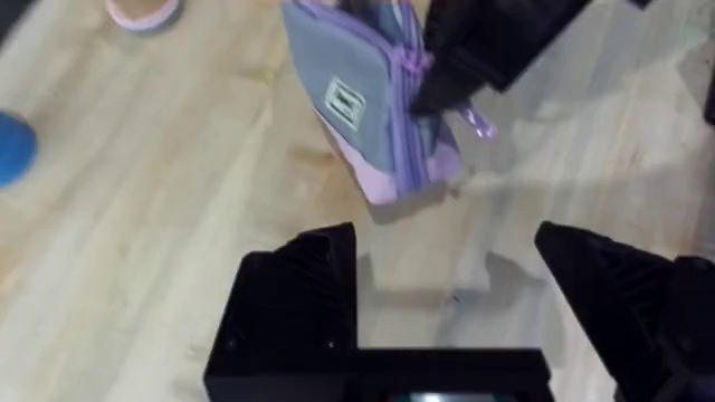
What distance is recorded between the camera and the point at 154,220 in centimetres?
38.2

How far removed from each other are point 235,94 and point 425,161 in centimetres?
24.2

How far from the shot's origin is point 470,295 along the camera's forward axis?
1.101ft

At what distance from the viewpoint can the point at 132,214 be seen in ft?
1.264

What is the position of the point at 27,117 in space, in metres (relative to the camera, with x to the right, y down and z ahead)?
(-0.345, -0.092, 0.429)

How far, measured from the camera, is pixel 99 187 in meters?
0.397

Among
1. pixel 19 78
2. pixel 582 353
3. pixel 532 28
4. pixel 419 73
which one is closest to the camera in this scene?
pixel 532 28

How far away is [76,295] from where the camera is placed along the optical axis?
1.206ft

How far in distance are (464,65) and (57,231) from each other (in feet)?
1.324

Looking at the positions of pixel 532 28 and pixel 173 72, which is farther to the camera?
pixel 173 72

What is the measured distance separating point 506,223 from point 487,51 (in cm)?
21.9

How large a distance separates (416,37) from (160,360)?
0.322 meters

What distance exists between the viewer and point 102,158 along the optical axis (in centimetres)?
40.6

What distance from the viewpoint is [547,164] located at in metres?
0.363

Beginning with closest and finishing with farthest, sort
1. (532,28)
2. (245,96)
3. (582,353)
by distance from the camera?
(532,28), (582,353), (245,96)

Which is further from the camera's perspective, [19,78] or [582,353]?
[19,78]

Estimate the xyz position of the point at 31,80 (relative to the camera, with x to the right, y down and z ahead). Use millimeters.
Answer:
(-350, -135, 442)

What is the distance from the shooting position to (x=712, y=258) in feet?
1.075

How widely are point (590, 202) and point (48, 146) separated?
523 mm

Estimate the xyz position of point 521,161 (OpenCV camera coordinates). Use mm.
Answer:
(150, -39, 366)

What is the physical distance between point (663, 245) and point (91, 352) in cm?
49.0

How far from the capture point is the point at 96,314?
361mm
